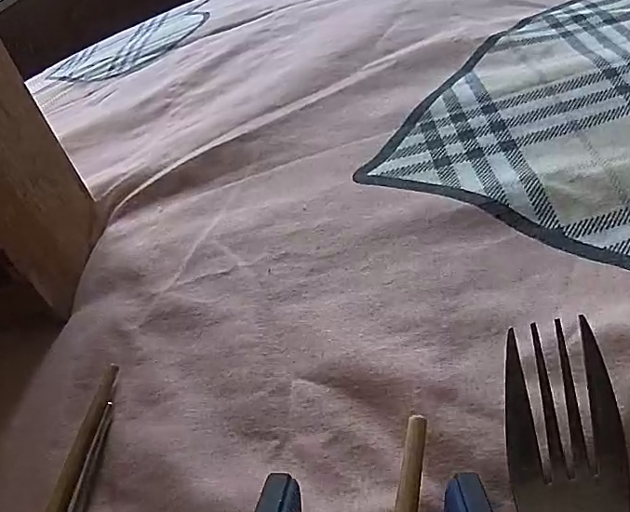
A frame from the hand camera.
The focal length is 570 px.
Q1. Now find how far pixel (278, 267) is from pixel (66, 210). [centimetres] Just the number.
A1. 10.7

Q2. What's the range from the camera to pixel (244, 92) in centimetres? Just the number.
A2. 29.4

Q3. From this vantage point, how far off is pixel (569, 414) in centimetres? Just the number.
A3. 11.9

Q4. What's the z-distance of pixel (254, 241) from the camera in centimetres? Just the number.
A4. 20.4

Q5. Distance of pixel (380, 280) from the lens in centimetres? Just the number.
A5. 17.1

